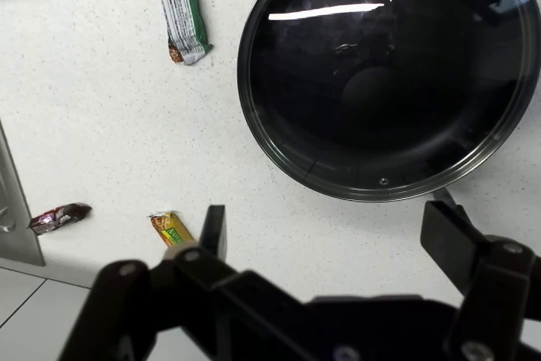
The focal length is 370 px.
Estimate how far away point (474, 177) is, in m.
0.451
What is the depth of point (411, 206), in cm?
49.1
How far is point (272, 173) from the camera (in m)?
0.515
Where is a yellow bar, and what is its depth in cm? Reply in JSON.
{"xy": [172, 228], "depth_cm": 57.9}
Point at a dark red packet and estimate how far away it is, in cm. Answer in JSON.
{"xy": [59, 218], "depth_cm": 62.7}
